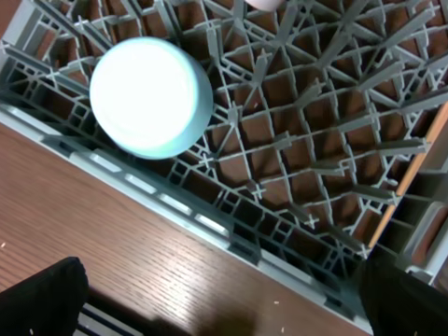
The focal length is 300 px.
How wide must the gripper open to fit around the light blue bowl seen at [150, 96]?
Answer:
11 centimetres.
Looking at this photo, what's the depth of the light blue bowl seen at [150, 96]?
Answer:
27 centimetres.
